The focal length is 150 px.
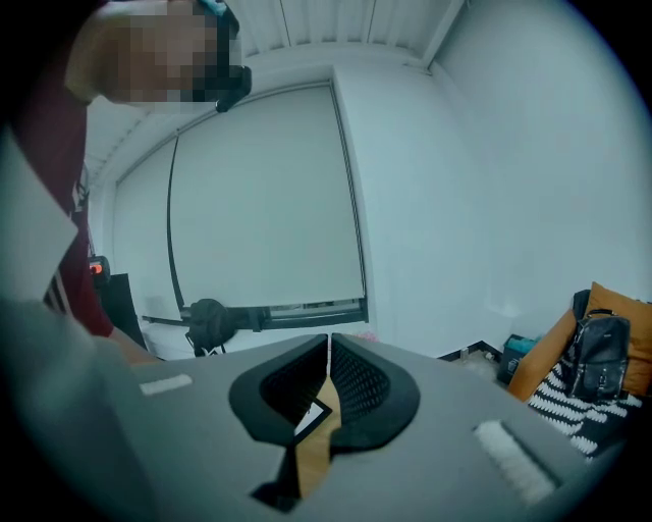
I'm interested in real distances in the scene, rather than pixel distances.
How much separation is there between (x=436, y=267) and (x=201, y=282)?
181.0 cm

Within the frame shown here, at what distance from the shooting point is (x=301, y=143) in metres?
1.020

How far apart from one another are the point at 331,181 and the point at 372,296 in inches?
32.79

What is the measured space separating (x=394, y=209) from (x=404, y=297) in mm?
526

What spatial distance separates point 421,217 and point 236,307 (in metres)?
1.486

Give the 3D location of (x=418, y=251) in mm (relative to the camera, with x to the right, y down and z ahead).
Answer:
(536, -39, 842)

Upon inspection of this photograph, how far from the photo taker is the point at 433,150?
80.5 centimetres

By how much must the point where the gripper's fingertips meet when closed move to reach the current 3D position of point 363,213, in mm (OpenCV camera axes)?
(218, -321, 792)

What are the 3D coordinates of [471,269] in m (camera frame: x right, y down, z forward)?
(0.979, 0.081, 0.829)

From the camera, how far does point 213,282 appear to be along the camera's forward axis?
1104 mm

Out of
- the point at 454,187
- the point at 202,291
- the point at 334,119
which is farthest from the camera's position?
the point at 202,291

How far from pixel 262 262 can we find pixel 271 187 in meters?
0.564

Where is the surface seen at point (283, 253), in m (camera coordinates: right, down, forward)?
(-0.318, -0.032, 1.070)

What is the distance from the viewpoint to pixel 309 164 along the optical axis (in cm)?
102.9

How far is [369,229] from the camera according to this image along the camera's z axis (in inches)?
33.28

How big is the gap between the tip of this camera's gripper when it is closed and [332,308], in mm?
1328

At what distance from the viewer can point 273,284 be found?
1087 millimetres

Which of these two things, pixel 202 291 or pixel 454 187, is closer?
pixel 454 187

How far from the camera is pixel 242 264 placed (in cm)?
108.4

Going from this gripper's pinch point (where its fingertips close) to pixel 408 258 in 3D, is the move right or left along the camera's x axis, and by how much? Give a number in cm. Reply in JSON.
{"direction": "right", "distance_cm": 47.6}

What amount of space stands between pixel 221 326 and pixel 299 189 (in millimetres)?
1174

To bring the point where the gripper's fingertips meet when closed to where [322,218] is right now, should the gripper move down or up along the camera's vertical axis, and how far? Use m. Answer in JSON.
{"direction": "up", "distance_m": 0.326}

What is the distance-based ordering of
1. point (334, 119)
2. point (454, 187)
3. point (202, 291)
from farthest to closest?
1. point (202, 291)
2. point (334, 119)
3. point (454, 187)

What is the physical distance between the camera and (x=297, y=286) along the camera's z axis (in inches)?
42.63

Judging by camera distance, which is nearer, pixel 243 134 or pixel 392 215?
pixel 392 215

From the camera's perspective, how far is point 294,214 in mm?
1052

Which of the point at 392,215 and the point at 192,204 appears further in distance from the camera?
the point at 192,204
